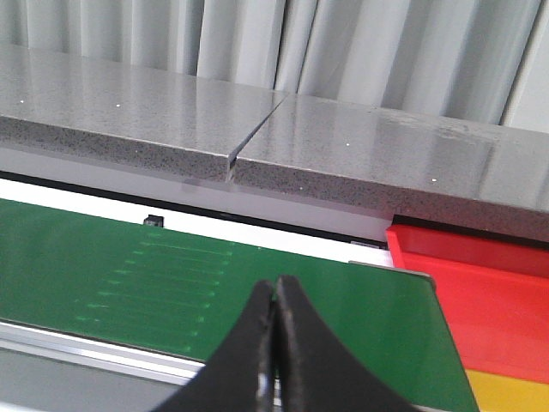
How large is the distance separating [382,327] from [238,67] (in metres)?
0.960

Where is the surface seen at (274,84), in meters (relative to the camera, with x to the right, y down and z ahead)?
(0.006, -0.305, 1.157)

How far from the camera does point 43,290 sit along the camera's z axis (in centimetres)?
29.5

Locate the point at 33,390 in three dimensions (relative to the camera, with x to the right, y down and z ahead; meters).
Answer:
(-0.159, 0.130, 0.285)

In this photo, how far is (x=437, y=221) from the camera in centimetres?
54.3

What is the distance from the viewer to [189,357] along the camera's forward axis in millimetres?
259

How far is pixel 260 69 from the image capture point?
1.126 metres

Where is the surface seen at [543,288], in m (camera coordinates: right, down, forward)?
(0.334, 0.114, 0.524)

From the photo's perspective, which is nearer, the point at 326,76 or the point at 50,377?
the point at 50,377

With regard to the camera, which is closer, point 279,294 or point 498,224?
point 279,294

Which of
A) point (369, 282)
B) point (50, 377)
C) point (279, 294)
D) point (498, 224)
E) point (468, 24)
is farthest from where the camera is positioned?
point (468, 24)

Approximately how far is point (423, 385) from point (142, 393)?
0.176 m

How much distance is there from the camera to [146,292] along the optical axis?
309mm

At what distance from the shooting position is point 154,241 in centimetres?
37.3

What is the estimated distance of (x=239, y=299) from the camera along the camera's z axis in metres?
0.316

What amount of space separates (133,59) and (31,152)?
639 mm

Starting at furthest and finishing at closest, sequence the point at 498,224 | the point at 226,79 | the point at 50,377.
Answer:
the point at 226,79 → the point at 498,224 → the point at 50,377

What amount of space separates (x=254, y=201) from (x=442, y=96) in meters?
0.741

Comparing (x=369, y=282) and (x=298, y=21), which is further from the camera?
(x=298, y=21)

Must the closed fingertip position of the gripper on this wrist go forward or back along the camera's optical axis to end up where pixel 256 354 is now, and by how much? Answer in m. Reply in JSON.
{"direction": "back", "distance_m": 0.040}

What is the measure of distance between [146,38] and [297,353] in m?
1.214

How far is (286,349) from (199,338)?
20.7 centimetres

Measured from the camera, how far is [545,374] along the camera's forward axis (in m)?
0.340

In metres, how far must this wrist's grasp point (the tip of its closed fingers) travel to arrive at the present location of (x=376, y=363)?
0.189

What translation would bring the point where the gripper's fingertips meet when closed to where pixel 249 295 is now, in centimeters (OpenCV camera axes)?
(-2.0, 4.4, 20.4)

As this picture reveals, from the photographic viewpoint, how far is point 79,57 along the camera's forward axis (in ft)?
3.668

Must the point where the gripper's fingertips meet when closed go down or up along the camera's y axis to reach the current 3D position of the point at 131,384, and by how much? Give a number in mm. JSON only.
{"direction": "down", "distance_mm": 87}
